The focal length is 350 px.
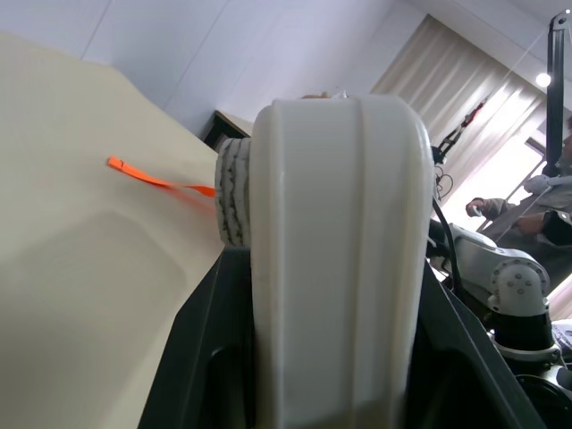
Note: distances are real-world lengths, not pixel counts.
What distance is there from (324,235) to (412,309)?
0.020m

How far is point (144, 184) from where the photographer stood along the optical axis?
1.677 feet

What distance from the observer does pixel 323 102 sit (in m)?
0.066

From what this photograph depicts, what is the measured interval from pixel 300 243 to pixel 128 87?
3.052 feet

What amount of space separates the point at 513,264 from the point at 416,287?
35.9 centimetres

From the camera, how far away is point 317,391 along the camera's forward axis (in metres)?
0.060

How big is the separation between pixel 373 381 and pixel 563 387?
389mm

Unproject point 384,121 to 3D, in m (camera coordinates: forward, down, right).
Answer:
(0.061, -0.017, 0.017)

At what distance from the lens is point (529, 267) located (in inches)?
13.74

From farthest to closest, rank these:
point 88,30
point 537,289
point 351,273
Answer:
point 88,30 > point 537,289 > point 351,273

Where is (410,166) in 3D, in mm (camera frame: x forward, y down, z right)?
(59, -8, 21)

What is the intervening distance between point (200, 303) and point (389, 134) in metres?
0.045

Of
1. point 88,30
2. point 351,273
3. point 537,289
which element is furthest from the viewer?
point 88,30

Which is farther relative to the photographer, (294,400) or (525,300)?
(525,300)

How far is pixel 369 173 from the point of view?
0.194 ft

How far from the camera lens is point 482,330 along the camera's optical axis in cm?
6.2

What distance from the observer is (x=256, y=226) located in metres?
0.062

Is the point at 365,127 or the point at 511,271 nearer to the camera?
the point at 365,127

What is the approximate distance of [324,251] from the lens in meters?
0.059

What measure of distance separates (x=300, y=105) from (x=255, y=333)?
4.2 centimetres

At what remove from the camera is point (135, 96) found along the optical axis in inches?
32.69

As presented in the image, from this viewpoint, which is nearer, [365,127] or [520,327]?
[365,127]

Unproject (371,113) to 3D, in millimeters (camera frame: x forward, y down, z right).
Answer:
(62, -18, 15)
